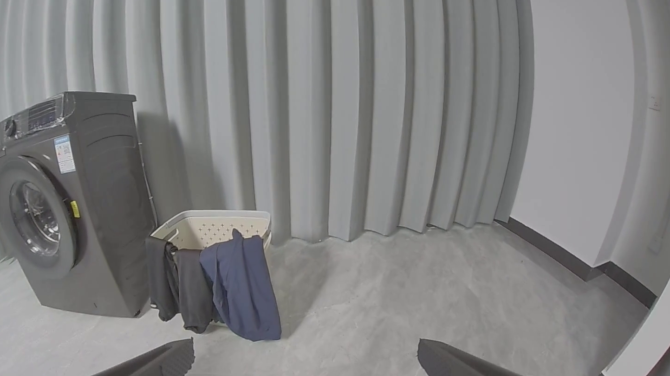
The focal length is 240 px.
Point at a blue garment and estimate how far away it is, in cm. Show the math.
Pixel: (236, 269)
Endpoints: (213, 294), (270, 280)
Span in pixels = sqrt((270 - 213)^2 + (294 - 280)^2) = 59 px
Actual span: about 16.5 cm
Distance = focal length * actual span / span in pixels = 240 * 16.5 / 59 = 67.1 cm
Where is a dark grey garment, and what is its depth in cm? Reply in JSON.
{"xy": [159, 251], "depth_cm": 65.8}
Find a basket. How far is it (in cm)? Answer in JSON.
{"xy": [199, 227], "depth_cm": 91.5}
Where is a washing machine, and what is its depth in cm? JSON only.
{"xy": [103, 207], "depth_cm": 67.3}
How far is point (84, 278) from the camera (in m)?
0.700
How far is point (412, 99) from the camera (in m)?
1.093
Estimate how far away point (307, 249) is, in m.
1.292
